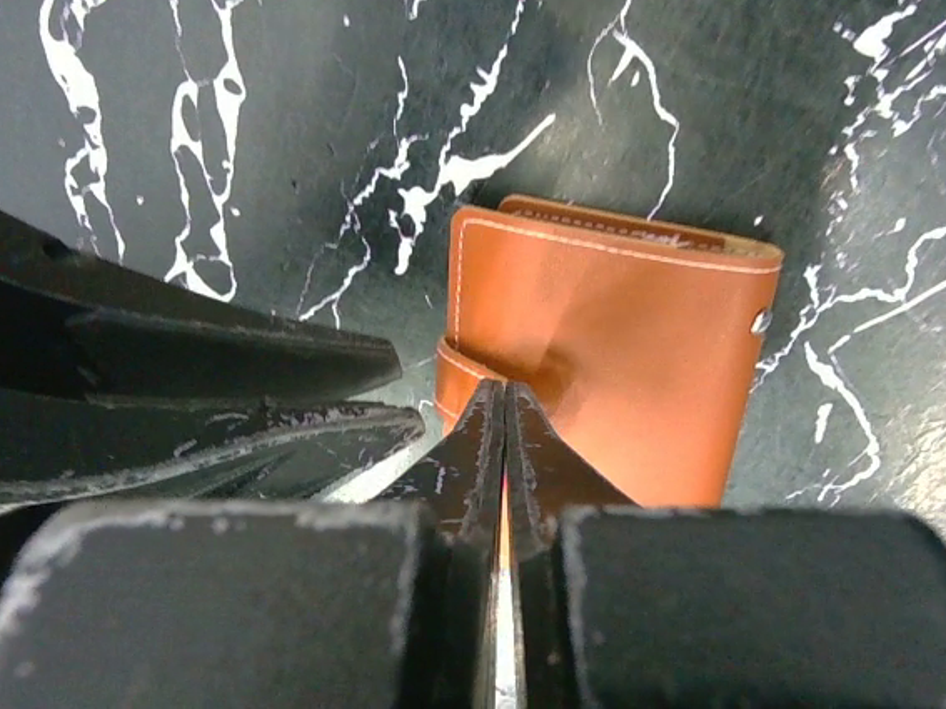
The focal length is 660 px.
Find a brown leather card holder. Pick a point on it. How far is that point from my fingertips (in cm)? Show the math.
Where the fingertips would meet: at (506, 401), depth ≈ 14.9 cm
Brown leather card holder: at (631, 321), depth ≈ 15.5 cm
Ahead = object depth - fingertip depth = 15.5 - 14.9 = 0.6 cm
Right of the fingertips ≈ 3.0 cm
Down from the fingertips ≈ -1.8 cm
Straight-line distance = √(ahead² + right² + down²) = √(0.6² + 3.0² + (-1.8)²) = 3.5 cm
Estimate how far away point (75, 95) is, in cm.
21.1
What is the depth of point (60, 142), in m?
0.219
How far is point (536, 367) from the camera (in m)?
0.170
